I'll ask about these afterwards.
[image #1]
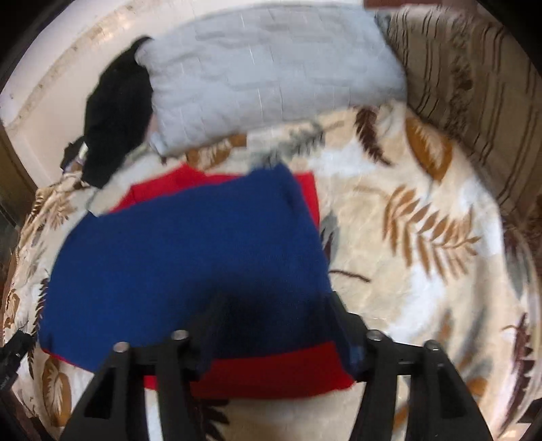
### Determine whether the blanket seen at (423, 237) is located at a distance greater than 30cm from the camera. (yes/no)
No.

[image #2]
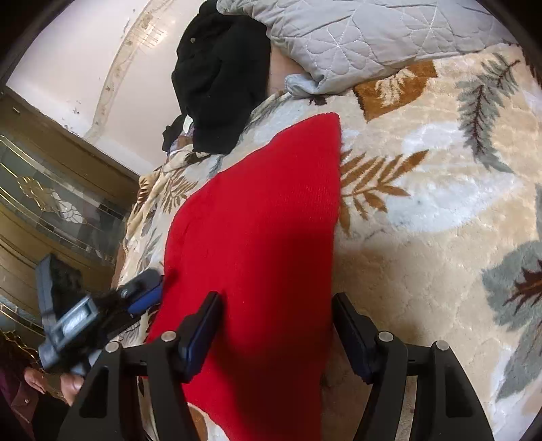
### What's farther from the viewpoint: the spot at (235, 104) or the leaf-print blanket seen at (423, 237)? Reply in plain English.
Farther: the spot at (235, 104)

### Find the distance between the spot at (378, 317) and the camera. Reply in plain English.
The spot at (378, 317) sits about 11.5cm away.

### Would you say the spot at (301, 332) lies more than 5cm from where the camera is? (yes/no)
Yes.

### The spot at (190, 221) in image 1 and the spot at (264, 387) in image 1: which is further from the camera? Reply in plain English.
It would be the spot at (190, 221) in image 1.

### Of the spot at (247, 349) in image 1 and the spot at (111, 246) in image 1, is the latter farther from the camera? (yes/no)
Yes.

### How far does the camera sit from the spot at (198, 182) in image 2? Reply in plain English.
Its depth is about 38.8cm.

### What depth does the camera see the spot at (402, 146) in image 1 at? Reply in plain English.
It's about 26.0cm away.

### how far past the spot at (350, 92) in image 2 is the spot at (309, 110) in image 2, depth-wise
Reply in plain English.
I'd say 4.4cm.

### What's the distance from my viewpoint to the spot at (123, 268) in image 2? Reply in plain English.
The spot at (123, 268) in image 2 sits about 57.3cm away.

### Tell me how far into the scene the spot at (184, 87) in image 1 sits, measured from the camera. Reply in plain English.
Roughly 27.9cm.

